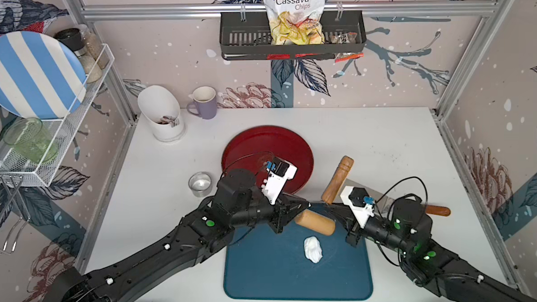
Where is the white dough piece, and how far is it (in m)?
(313, 250), 0.873 m
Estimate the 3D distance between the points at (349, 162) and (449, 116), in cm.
73.5
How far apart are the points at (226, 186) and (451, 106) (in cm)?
100.8
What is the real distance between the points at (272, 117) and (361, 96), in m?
0.349
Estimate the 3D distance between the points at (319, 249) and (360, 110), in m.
0.589
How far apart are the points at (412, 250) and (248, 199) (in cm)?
32.8
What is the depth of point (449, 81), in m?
1.180
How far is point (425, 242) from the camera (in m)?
0.644
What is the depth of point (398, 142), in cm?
114.6
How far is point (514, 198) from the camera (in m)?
0.922
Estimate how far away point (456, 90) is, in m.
1.181
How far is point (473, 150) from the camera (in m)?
1.104
